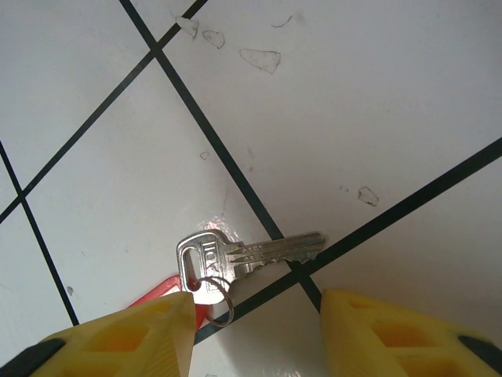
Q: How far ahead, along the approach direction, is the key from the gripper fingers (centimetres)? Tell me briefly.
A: About 1.7 centimetres.
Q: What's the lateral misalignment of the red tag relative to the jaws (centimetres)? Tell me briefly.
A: From here, 3.2 centimetres left.
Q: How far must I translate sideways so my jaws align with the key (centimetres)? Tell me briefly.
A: Roughly 1.1 centimetres left for the key.
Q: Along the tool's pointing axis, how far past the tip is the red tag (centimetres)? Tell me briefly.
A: 2.0 centimetres or so.
